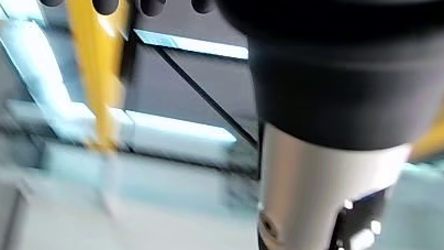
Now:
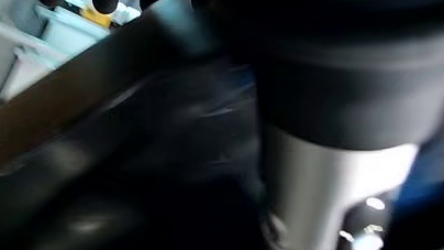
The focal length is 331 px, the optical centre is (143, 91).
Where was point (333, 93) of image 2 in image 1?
on the gripper
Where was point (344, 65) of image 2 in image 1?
on the gripper
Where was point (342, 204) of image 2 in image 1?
on the gripper
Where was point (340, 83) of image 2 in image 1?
on the gripper
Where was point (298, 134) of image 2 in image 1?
on the gripper
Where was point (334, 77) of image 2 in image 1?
on the gripper
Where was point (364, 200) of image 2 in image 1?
on the gripper
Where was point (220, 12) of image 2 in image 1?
on the gripper
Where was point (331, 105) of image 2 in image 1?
on the gripper
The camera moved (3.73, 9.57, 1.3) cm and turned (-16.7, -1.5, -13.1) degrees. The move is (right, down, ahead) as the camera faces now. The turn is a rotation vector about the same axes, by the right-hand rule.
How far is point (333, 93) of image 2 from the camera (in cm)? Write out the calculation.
In image 1: it moves with the camera, so can't triangulate
Estimated depth ≈ 6.2 cm
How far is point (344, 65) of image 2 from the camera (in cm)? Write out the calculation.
In image 1: it moves with the camera, so can't triangulate
Estimated depth ≈ 5.8 cm
